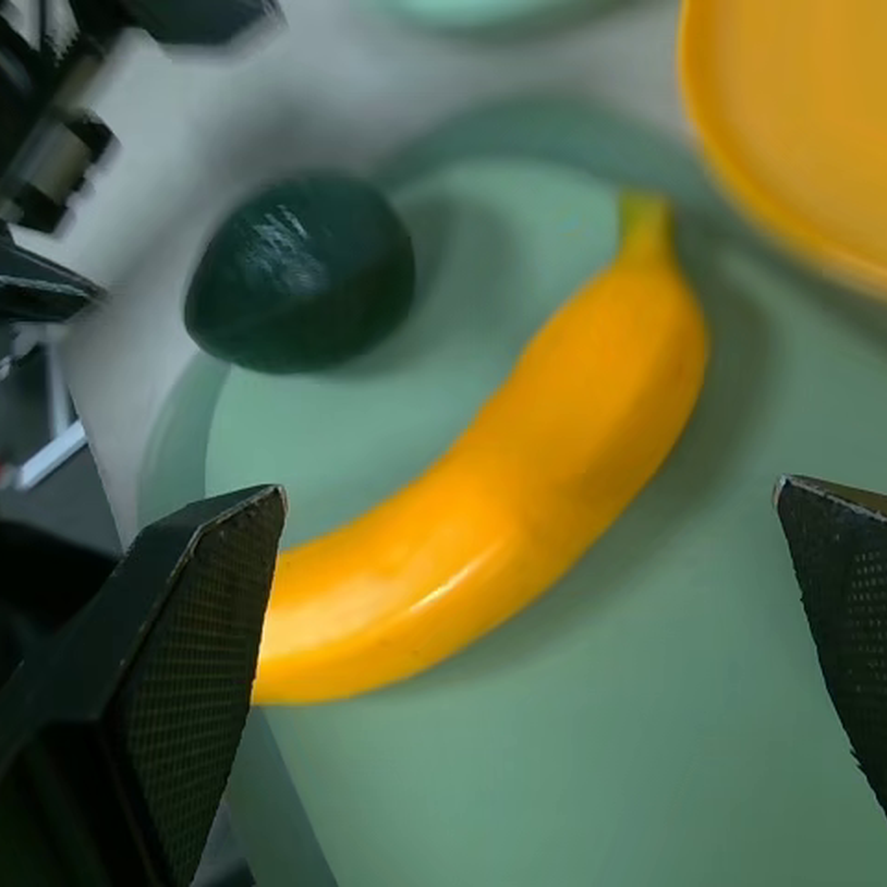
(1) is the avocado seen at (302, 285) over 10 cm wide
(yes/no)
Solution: no
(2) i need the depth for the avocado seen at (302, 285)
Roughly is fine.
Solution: It's 19 cm away.
